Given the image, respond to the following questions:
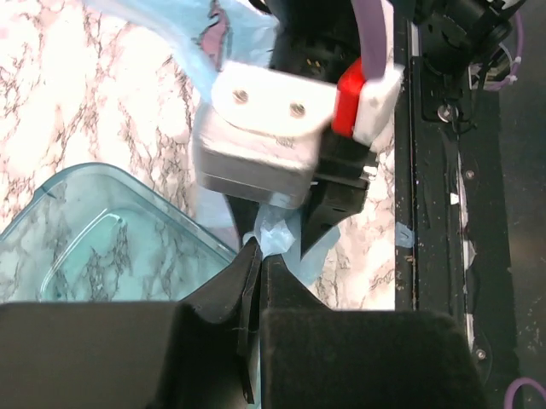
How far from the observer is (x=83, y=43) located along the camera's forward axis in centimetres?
54.0

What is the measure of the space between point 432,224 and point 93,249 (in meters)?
0.474

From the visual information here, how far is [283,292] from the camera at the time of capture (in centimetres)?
8.6

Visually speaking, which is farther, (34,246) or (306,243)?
(34,246)

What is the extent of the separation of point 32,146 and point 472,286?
663 millimetres

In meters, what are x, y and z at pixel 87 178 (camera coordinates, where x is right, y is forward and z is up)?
(-0.234, 0.413, 0.037)

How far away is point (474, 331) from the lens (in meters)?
0.428

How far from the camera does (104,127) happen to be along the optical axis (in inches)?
19.91

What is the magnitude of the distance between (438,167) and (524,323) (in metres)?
0.232

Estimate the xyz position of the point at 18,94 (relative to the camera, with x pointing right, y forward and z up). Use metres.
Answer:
(-0.406, 0.522, 0.181)

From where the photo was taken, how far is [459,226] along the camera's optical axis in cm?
46.0

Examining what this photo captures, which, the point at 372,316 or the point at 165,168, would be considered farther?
the point at 165,168

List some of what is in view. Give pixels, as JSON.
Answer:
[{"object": "plastic bag", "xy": [275, 237]}]

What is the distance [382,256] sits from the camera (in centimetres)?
45.4

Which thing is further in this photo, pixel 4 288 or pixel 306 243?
pixel 4 288

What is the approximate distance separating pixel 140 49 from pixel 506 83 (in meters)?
0.573

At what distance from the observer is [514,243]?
1.482 ft

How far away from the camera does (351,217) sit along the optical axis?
0.466 meters
